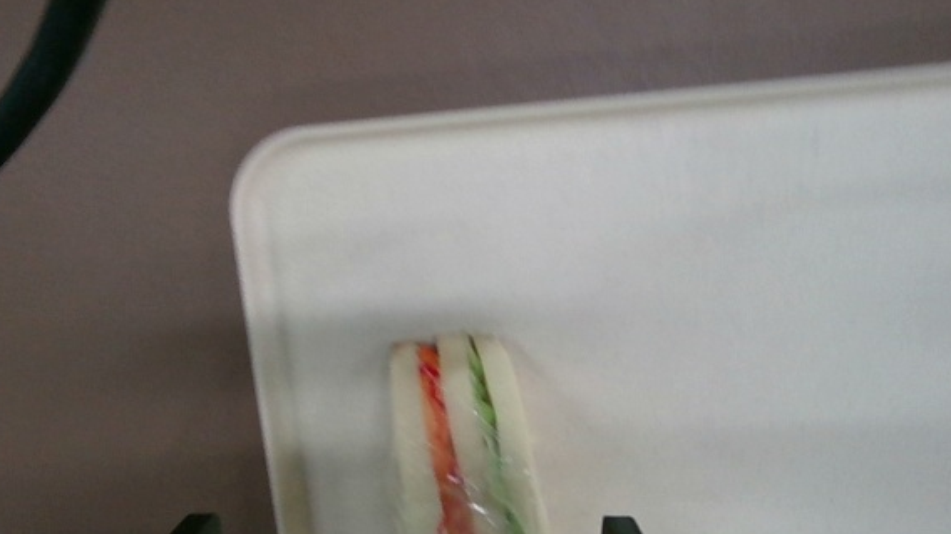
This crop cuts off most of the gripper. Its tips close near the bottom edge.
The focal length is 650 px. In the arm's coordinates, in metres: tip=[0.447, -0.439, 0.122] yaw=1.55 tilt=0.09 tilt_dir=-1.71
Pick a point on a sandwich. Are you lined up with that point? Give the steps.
Sandwich: at (472, 516)
Going straight down, the gripper lands at: (447, 428)
Gap right in the picture ≈ 0.010 m
Gap up in the picture ≈ -0.024 m
Picture right, in the arm's axes = (cos(yaw), sin(yaw)) = (cos(1.55), sin(1.55)) = (0.021, 1.000)
Picture up, in the arm's axes = (-sin(yaw), cos(yaw)) = (-1.000, 0.021)
Move = gap right * picture right + gap up * picture up = 0.010 * (0.021, 1.000) + (-0.024) * (-1.000, 0.021) = (0.024, 0.009) m
New position = tip + move = (0.447, -0.439) + (0.024, 0.009) = (0.471, -0.430) m
Length of the move = sqrt(0.024^2 + 0.009^2) = 0.026 m
Lined up (within 0.02 m)? 0.026 >= 0.02, so no
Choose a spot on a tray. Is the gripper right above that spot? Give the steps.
Tray: at (734, 283)
Going straight down, the gripper lands at: (447, 428)
Gap right in the picture ≈ 0.113 m
Gap up in the picture ≈ 0.048 m
Picture right, in the arm's axes = (cos(yaw), sin(yaw)) = (cos(1.55), sin(1.55)) = (0.021, 1.000)
Picture up, in the arm's axes = (-sin(yaw), cos(yaw)) = (-1.000, 0.021)
Move = gap right * picture right + gap up * picture up = 0.113 * (0.021, 1.000) + 0.048 * (-1.000, 0.021) = (-0.046, 0.114) m
New position = tip + move = (0.447, -0.439) + (-0.046, 0.114) = (0.401, -0.325) m
Length of the move = sqrt((-0.046)^2 + 0.114^2) = 0.123 m
Lined up (within 0.02 m)? 0.123 >= 0.02, so no
